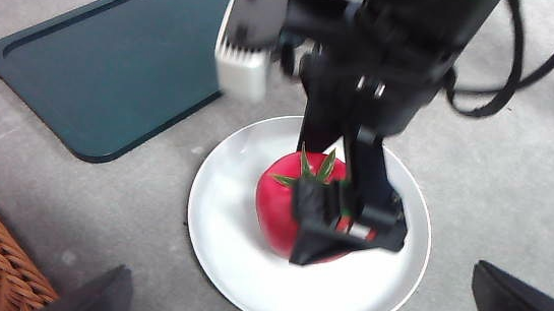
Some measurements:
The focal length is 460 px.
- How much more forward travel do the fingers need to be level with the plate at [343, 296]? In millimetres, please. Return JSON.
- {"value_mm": 173}
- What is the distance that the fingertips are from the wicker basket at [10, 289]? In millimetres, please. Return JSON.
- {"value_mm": 203}
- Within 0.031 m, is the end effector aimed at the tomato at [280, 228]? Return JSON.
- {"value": false}
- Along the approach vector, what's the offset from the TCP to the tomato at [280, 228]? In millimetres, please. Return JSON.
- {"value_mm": 162}
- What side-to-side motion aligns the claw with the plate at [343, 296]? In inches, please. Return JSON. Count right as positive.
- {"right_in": 1.1}
